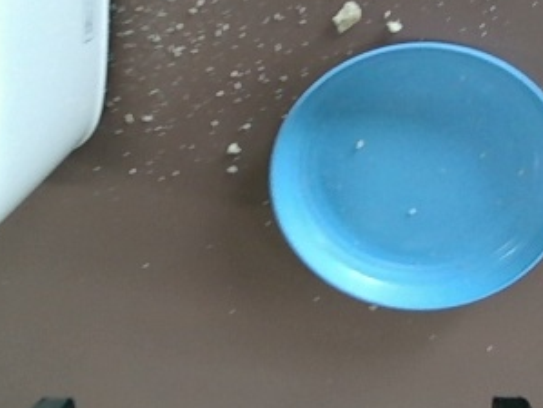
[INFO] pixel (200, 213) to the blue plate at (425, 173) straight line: 6.5 inches
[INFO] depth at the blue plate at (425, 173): 18.4 inches
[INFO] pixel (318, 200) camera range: 19.3 inches
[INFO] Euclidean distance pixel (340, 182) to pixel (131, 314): 8.2 inches
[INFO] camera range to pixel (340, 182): 18.9 inches
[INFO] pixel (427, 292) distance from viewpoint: 19.7 inches
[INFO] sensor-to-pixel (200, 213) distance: 20.3 inches
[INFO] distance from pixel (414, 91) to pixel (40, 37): 8.7 inches
